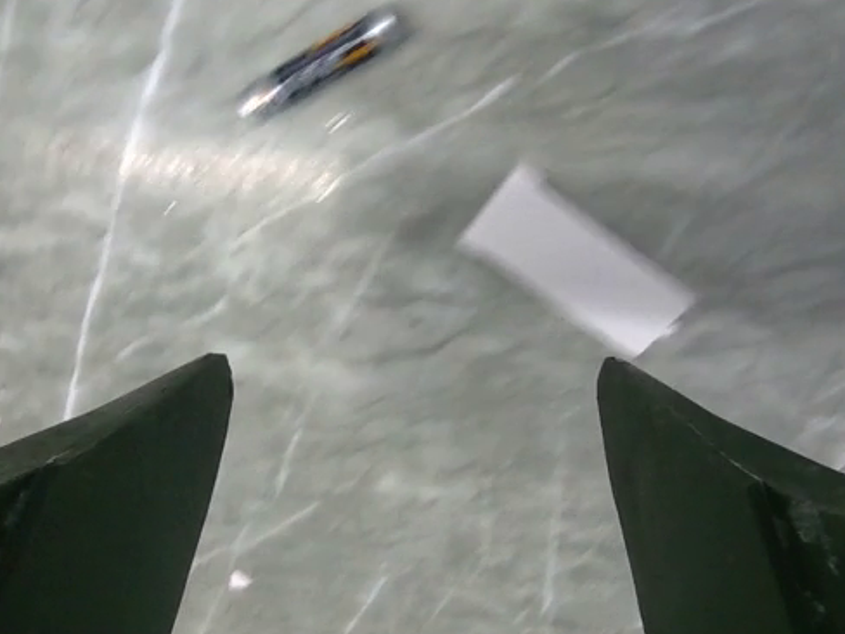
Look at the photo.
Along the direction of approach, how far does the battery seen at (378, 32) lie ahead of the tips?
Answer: 7.1 centimeters from the fingertips.
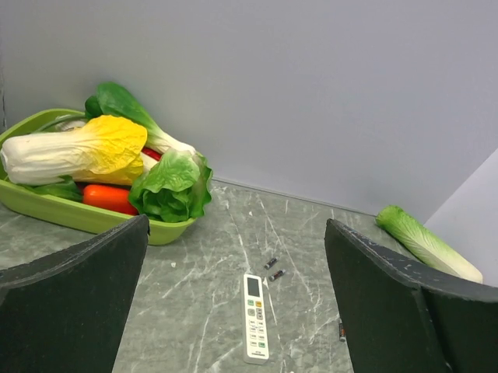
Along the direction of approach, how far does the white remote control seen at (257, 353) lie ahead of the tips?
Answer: 1.8 centimeters from the fingertips.
